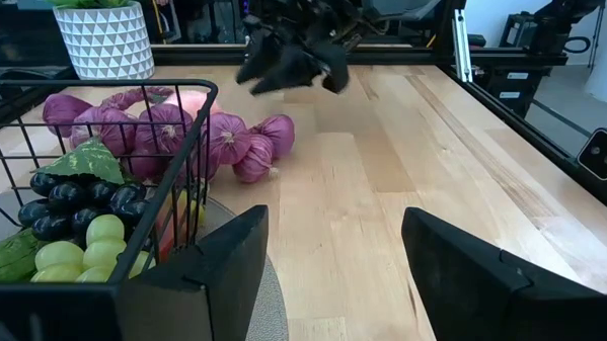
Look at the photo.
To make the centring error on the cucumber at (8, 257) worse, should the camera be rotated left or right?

right

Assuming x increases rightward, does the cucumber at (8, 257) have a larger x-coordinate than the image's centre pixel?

no

